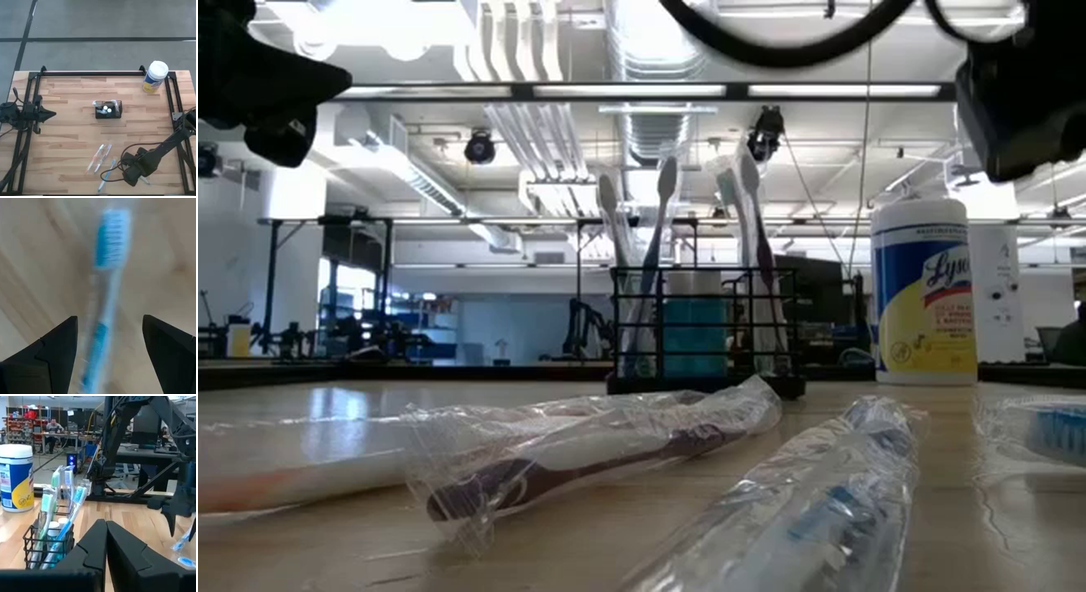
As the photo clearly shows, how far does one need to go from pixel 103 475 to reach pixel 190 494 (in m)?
0.323

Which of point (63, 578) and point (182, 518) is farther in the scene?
point (182, 518)

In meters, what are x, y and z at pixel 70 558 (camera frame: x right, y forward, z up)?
(-0.009, 0.064, -0.021)

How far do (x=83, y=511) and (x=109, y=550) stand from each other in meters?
0.477

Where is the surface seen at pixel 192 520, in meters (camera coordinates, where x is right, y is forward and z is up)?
(0.254, 0.550, -0.072)

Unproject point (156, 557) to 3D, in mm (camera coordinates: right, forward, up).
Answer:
(19, 67, -21)

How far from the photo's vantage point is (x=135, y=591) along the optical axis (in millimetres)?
62

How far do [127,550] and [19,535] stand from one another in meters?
0.415

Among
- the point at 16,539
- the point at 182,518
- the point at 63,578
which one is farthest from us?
the point at 182,518

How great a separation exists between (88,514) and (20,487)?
0.649ft

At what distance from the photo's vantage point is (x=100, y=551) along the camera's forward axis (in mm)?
70

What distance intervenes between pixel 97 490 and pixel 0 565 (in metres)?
0.401

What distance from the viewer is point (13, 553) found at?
15.06 inches

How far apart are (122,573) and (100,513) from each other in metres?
0.486

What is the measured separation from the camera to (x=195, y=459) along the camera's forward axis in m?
0.421

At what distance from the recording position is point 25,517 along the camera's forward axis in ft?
1.666

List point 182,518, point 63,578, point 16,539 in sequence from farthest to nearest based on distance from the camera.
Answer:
point 182,518, point 16,539, point 63,578

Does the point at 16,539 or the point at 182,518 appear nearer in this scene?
the point at 16,539

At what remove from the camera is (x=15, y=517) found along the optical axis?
1.663 feet

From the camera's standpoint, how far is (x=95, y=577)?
3.5 centimetres

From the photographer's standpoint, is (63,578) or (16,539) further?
(16,539)

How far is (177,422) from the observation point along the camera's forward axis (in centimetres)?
43.8

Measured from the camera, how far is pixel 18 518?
1.646 ft
